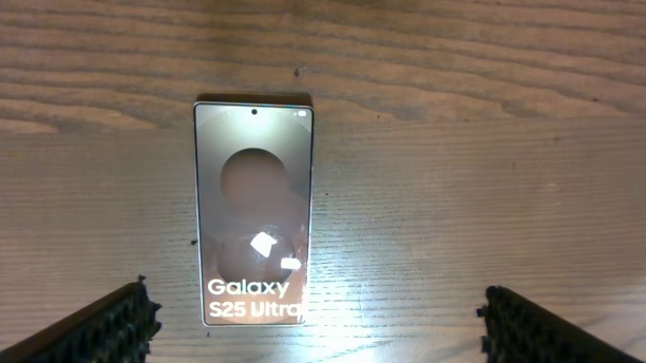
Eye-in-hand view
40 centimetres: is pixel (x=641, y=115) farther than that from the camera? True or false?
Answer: false
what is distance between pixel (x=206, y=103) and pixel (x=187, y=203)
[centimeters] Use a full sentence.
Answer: Measured in 3D, the distance from pixel (x=206, y=103) to pixel (x=187, y=203) is 7.1 centimetres.
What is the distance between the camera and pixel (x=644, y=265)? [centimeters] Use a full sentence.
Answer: Relative to the camera, pixel (x=644, y=265) sits at a depth of 29.2 centimetres.
